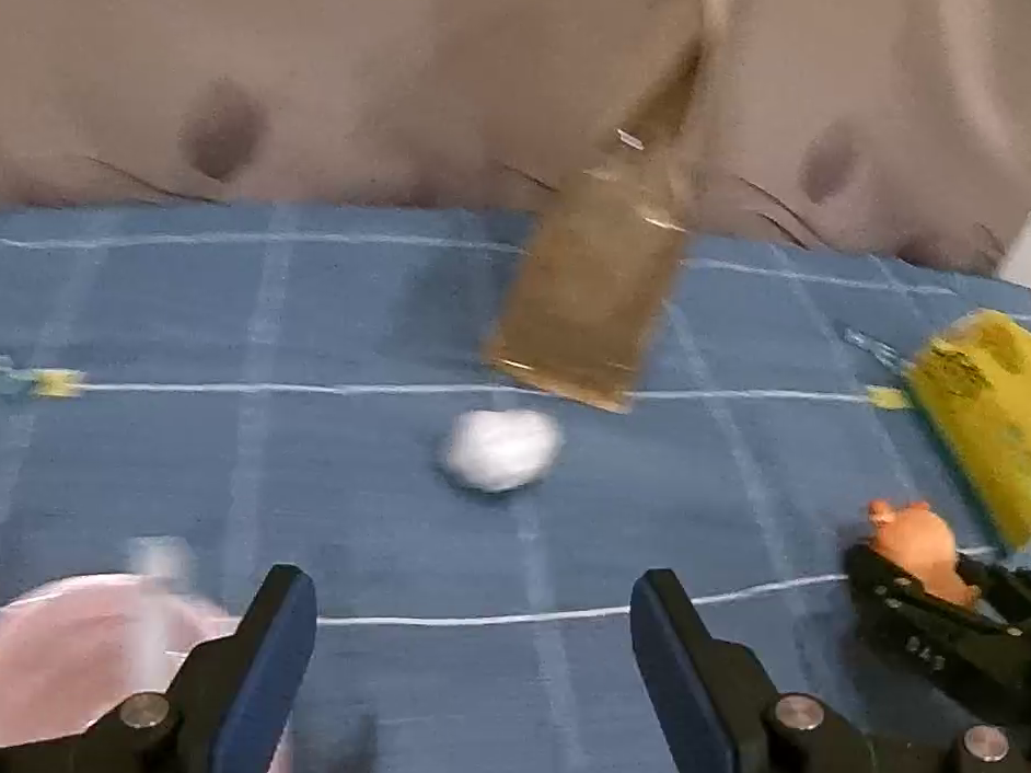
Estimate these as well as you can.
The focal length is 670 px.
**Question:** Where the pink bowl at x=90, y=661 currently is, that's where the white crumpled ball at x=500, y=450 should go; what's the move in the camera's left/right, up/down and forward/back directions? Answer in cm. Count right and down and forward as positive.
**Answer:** (-13.2, 6.0, -11.0)

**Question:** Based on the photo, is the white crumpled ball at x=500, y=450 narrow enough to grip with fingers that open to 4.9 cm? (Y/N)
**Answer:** Y

